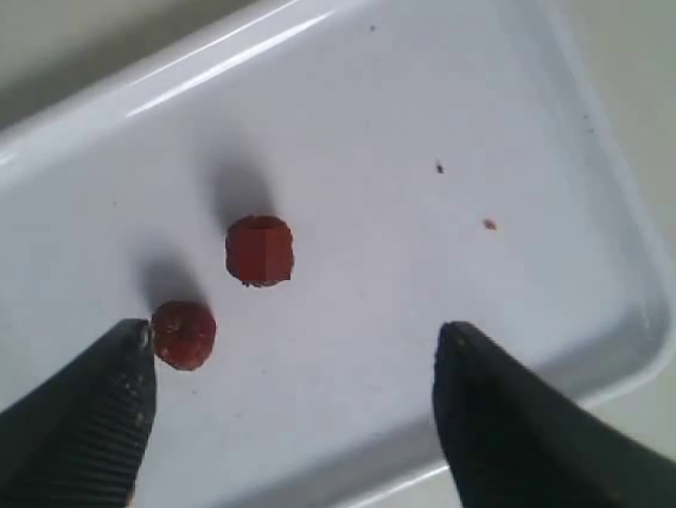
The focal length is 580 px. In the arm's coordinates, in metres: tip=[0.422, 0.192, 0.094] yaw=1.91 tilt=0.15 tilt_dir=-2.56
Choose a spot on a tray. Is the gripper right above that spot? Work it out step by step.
Tray: at (400, 103)
Where the gripper would land: (299, 222)
Gap right in the picture ≈ 0.038 m
Gap up in the picture ≈ 0.047 m
Picture right, in the arm's axes = (cos(yaw), sin(yaw)) = (cos(1.91), sin(1.91)) = (-0.333, 0.943)
Picture up, in the arm's axes = (-sin(yaw), cos(yaw)) = (-0.943, -0.333)
Move = gap right × picture right + gap up × picture up = 0.038 × (-0.333, 0.943) + 0.047 × (-0.943, -0.333) = (-0.057, 0.020) m
Goal = tip + move = (0.422, 0.192) + (-0.057, 0.020) = (0.365, 0.212) m
Distance to move = √((-0.057)² + 0.020²) = 0.060 m
Lined up (within 0.02 m)? 0.060 ≥ 0.02, so no
